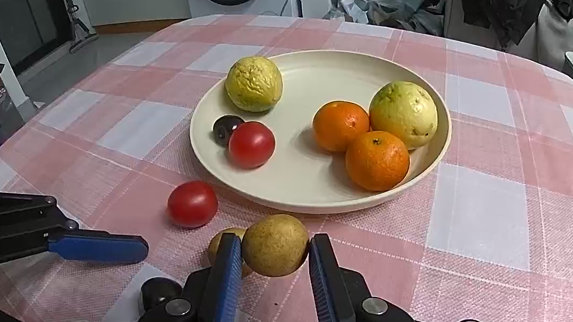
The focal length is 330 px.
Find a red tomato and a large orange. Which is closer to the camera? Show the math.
Red tomato: pixel (251, 144), depth ~ 22.3 cm
Large orange: pixel (375, 158), depth ~ 18.9 cm
Comparison: 18.9 < 22.3
Closer to the camera: large orange
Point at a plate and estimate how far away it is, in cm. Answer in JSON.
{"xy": [301, 178], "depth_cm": 22.4}
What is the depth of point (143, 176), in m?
0.25
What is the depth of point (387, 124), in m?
0.21
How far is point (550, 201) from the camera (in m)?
0.18
